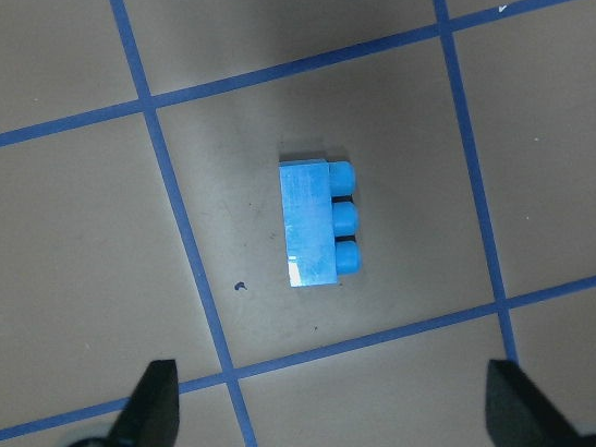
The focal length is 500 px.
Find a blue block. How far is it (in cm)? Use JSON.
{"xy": [311, 182], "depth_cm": 37.0}
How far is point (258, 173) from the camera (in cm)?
40.2
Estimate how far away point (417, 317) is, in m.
0.429
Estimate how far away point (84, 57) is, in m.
0.383
